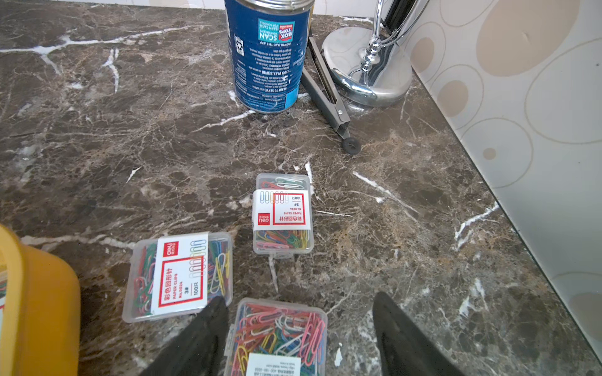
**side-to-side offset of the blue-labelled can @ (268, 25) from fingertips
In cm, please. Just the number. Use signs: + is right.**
-2.9

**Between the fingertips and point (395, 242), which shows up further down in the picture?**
the fingertips

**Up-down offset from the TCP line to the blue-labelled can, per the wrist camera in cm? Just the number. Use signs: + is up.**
12.2

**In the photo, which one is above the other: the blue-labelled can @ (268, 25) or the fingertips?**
the blue-labelled can @ (268, 25)

